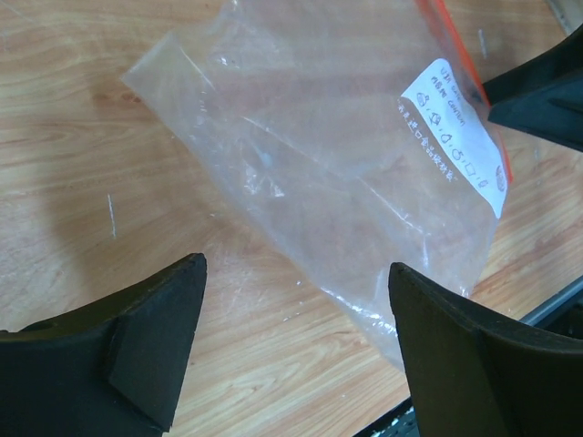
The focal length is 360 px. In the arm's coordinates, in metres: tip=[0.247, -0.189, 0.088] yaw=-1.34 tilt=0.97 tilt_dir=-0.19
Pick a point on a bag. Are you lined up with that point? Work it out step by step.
Bag: at (319, 164)
Where the gripper would land if lowered vertically: (230, 248)
Error right in the picture ≈ 0.063 m
Error up in the picture ≈ 0.056 m
Picture right, in the arm's axes = (cos(yaw), sin(yaw)) = (cos(-1.34), sin(-1.34)) = (0.229, -0.973)
Picture up, in the arm's axes = (-sin(yaw), cos(yaw)) = (0.973, 0.229)
Move = error right · picture right + error up · picture up = 0.063 · (0.229, -0.973) + 0.056 · (0.973, 0.229) = (0.069, -0.048) m
Goal = tip + move = (0.247, -0.189) + (0.069, -0.048) = (0.316, -0.237) m
Distance to move = √(0.069² + (-0.048)²) = 0.084 m
Lined up (within 0.02 m)? 0.084 ≥ 0.02, so no
